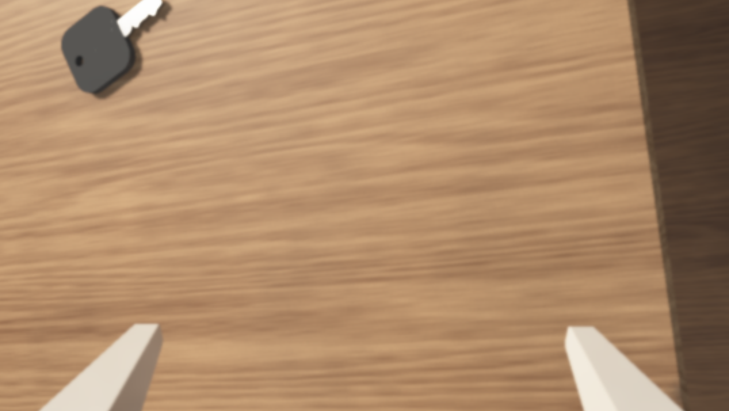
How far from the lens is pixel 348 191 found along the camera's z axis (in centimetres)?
20.1

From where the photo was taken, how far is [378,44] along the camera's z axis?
0.643ft

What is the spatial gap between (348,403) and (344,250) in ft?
0.161

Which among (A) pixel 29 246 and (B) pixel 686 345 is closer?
(A) pixel 29 246

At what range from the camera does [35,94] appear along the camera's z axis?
0.800 feet

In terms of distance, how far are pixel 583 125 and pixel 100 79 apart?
16.7 cm

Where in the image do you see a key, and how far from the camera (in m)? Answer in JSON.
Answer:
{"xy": [105, 44], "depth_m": 0.228}

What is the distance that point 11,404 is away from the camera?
0.253 m

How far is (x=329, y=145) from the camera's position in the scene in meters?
0.203

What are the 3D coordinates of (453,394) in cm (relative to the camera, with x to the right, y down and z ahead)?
(2.7, 5.7, 19.2)

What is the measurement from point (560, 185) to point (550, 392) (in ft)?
0.196

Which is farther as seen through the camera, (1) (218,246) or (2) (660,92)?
(2) (660,92)

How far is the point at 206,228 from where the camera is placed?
0.721 ft

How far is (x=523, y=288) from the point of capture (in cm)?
18.4

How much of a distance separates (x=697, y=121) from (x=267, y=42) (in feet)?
2.209

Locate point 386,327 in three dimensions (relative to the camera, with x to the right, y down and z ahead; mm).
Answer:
(7, 38, 199)

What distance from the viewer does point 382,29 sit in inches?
7.70
